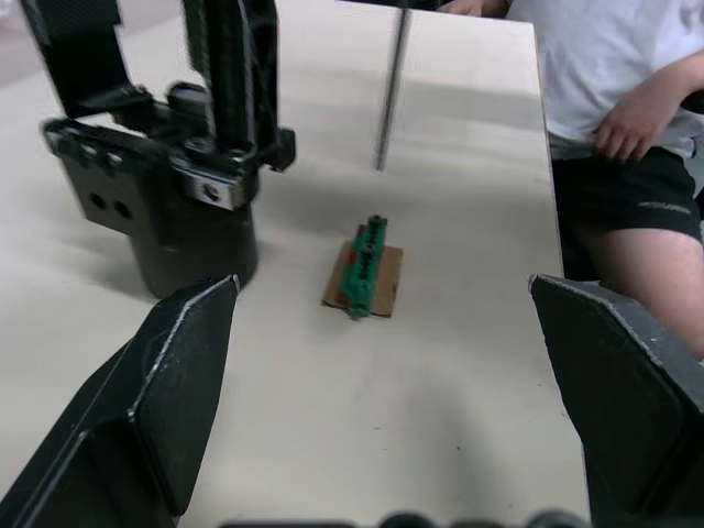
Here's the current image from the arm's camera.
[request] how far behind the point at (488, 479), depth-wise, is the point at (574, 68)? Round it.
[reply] About 60 cm
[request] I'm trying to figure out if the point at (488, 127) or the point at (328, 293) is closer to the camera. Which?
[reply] The point at (328, 293)
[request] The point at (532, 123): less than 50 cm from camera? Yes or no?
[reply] Yes
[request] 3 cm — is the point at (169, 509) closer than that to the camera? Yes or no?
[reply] No
